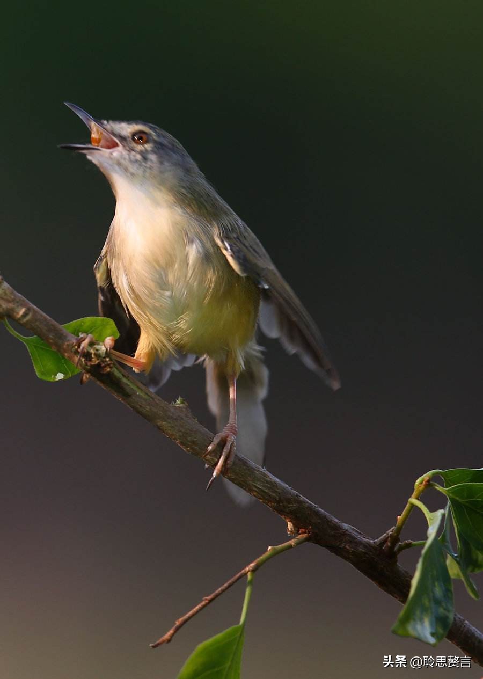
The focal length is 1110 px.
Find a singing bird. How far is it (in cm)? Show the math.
Position in the image: (192, 282)
Endpoints: (67, 103), (263, 459)
Span in the image = √((263 − 67)² + (459 − 103)²) = 406 px
True span ≈ 10.7 cm
Distance from the camera = focal length × true span ÷ span in the image = 1110 × 10.7 ÷ 406 = 29.3 cm
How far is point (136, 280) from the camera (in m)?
0.285
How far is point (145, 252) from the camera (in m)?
0.282
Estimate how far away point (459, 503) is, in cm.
21.5
